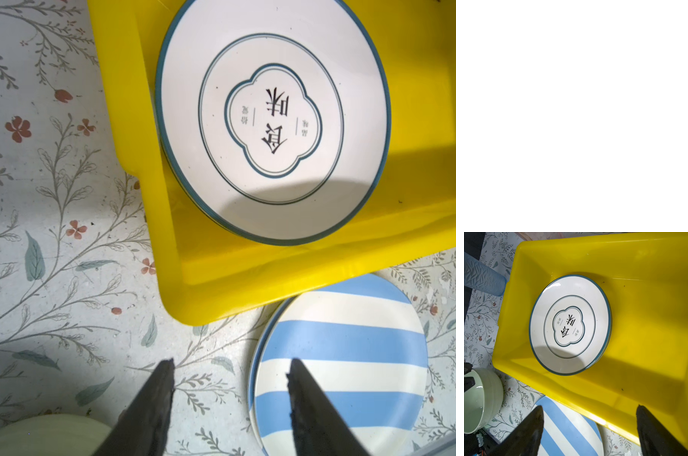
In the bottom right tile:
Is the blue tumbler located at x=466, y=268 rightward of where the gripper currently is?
No.
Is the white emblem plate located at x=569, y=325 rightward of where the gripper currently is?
No.
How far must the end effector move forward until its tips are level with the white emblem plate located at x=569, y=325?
20.5 cm.
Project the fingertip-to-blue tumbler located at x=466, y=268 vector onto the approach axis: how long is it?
29.3 cm.
